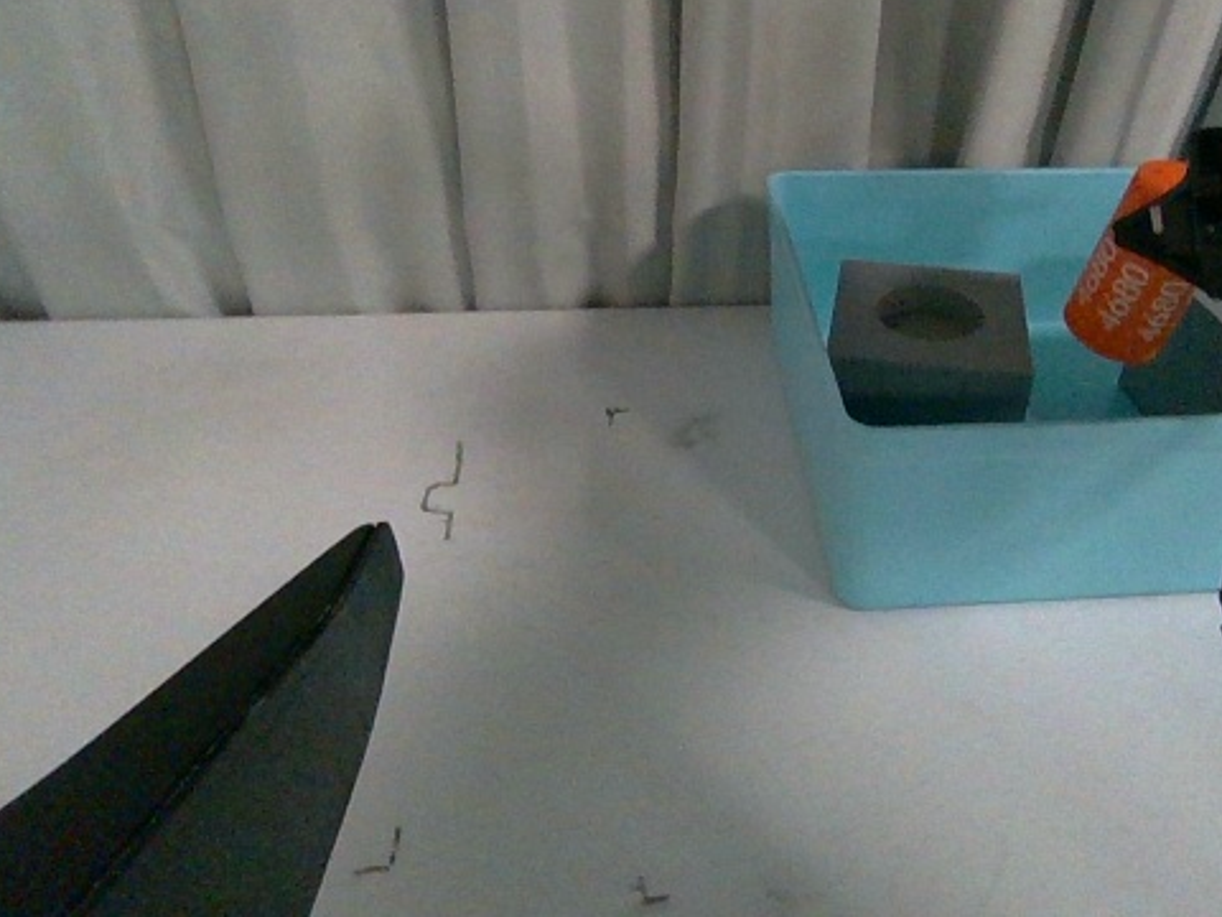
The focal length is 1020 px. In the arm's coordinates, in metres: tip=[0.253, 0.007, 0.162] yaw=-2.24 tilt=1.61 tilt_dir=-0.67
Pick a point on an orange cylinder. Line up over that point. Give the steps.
Orange cylinder: at (1129, 294)
Going straight down, the gripper lands: below the image
Gap right in the image ≈ 0.162 m
Gap up in the image ≈ 0.268 m
Image right, in the arm's axes = (cos(yaw), sin(yaw)) = (cos(-2.24), sin(-2.24)) = (-0.620, -0.784)
Image up, in the arm's axes = (-sin(yaw), cos(yaw)) = (0.784, -0.620)
Move = gap right * image right + gap up * image up = 0.162 * (-0.620, -0.784) + 0.268 * (0.784, -0.620) = (0.110, -0.293) m
Target = tip + move = (0.253, 0.007) + (0.110, -0.293) = (0.363, -0.286) m
Length of the move = sqrt(0.110^2 + (-0.293)^2) = 0.313 m
Lined up before the move (within 0.02 m)? 0.313 >= 0.02, so no
